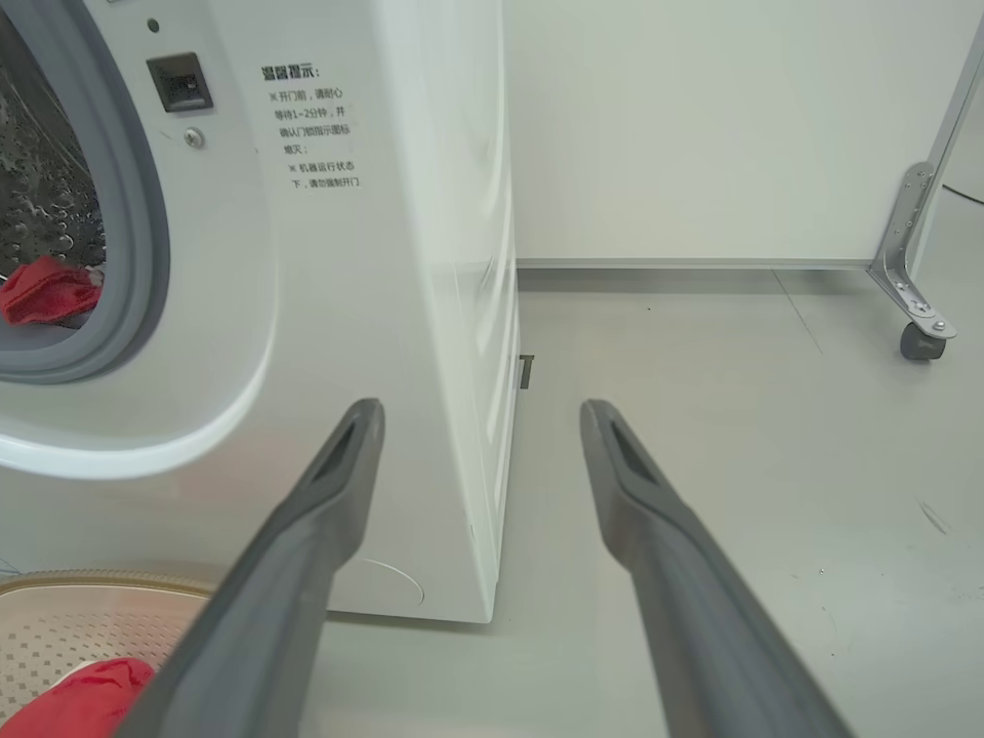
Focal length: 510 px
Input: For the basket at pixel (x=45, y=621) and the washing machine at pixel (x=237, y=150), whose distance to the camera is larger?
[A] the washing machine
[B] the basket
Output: [B] the basket
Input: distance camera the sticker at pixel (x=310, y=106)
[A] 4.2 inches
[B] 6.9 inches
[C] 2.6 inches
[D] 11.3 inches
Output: [B] 6.9 inches
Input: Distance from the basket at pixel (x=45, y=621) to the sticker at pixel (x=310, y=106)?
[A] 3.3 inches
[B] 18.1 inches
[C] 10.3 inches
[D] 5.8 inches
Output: [B] 18.1 inches
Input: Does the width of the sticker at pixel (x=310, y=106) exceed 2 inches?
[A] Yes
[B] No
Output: [B] No
